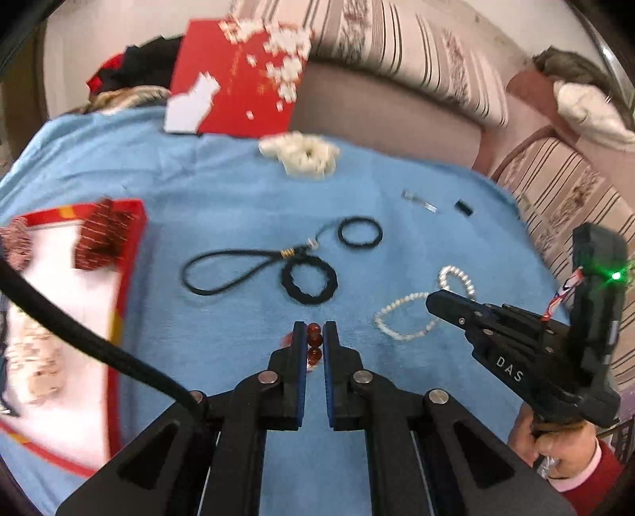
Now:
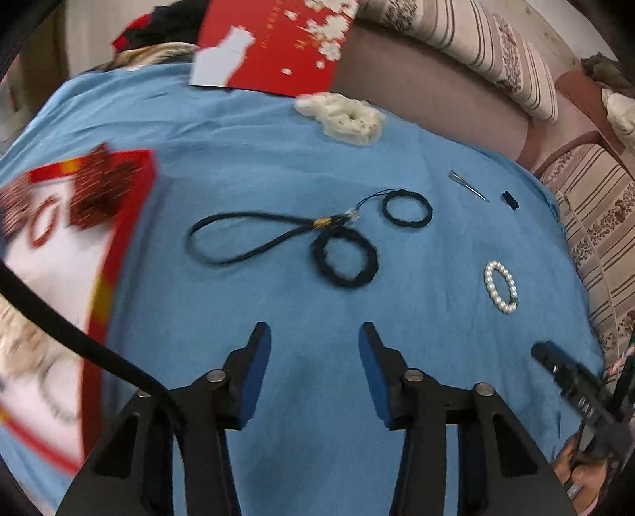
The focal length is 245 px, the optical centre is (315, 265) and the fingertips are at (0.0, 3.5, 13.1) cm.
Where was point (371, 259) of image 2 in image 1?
[331, 278]
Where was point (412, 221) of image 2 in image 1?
[365, 243]
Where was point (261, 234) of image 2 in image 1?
[239, 267]
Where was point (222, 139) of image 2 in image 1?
[199, 185]
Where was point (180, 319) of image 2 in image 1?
[180, 343]
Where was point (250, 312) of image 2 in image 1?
[235, 332]
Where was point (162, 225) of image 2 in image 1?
[156, 265]
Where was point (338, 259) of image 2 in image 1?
[302, 281]
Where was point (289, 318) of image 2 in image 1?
[267, 333]
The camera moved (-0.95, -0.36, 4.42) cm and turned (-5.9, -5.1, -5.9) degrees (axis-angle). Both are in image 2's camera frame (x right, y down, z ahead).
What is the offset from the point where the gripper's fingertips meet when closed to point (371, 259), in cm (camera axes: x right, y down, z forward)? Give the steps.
Match in image 1: (331, 278)
Lens distortion: too large to triangulate
Depth by eye ≈ 20.2 cm
Right of the camera = (x - centre x) × depth / focal length = (371 - 315) × 20.2 / 245 = 4.6 cm
Down from the camera = (y - centre y) × depth / focal length = (259 - 265) × 20.2 / 245 = -0.5 cm
Offset = (right, down, depth) - fingertips = (4.6, -0.5, 20.2) - (0.0, 3.5, 13.1) = (4.6, -4.0, 7.1) cm
Is that point where the fingertips would close? no
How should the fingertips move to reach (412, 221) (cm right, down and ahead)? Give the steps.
Match in image 1: (365, 243)
Lens distortion: too large to triangulate
Depth by eye ≈ 22.9 cm
Right of the camera ≈ 9.7 cm
Down from the camera ≈ -4.5 cm
Offset = (right, down, depth) - fingertips = (9.7, -4.5, 22.9) - (0.0, 3.5, 13.1) = (9.7, -8.0, 9.8) cm
Is that point where the fingertips would close? no
